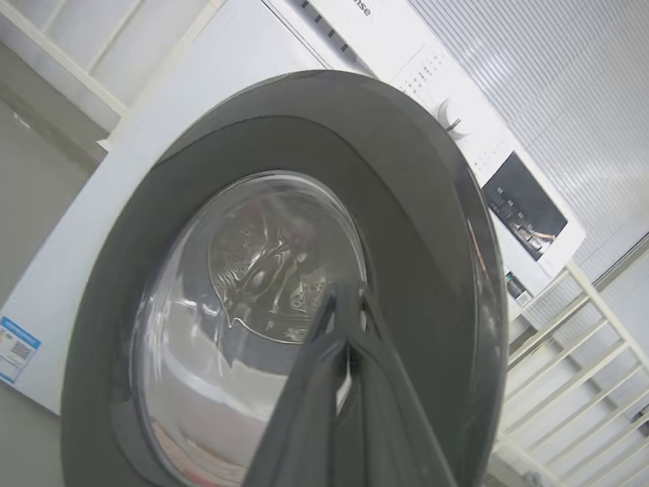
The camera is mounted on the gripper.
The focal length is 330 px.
[INFO] camera range to pixel (4, 281) (cm): 66.4
[INFO] camera range to pixel (355, 25) (cm): 37.7
[INFO] camera range to pixel (544, 200) (cm): 43.1
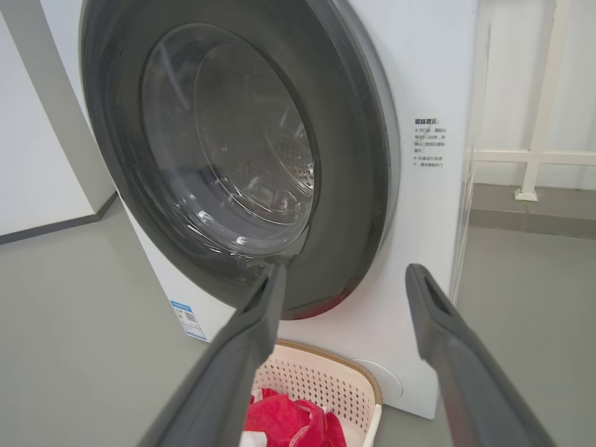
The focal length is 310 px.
[INFO] camera range to pixel (439, 36) (cm): 23.1
[INFO] camera range to pixel (313, 147) (cm): 30.2
[INFO] camera range to pixel (449, 210) (cm): 29.2
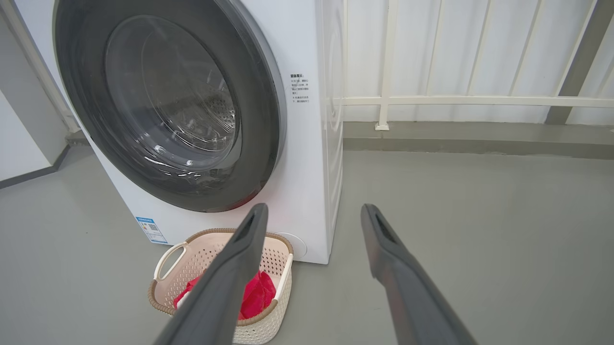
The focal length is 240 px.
[INFO] camera range to pixel (533, 323) (cm): 44.7
[INFO] camera range to pixel (97, 251) (cm): 76.9
[INFO] camera range to pixel (89, 184) (cm): 119.0
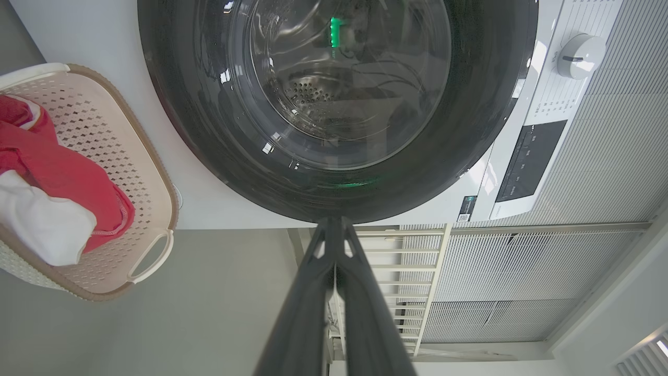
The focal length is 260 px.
[INFO] camera range to pixel (61, 209) (cm): 27.2
[INFO] camera range to pixel (64, 306) (cm): 38.9
[INFO] camera range to pixel (174, 56) (cm): 30.9
